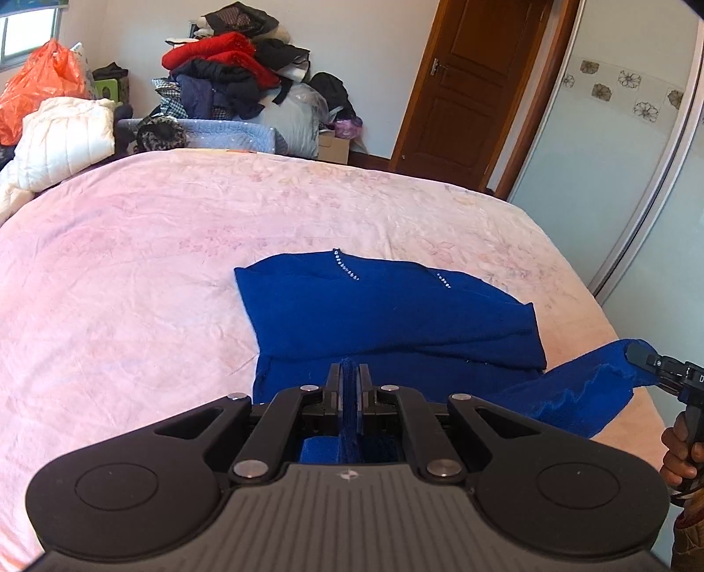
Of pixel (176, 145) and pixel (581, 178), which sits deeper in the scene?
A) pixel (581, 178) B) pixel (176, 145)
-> A
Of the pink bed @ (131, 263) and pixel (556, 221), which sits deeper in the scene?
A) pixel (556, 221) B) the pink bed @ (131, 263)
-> A
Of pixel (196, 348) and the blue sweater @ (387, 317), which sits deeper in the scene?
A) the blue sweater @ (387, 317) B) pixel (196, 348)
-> A
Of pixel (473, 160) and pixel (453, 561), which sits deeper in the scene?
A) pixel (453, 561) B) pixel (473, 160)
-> B
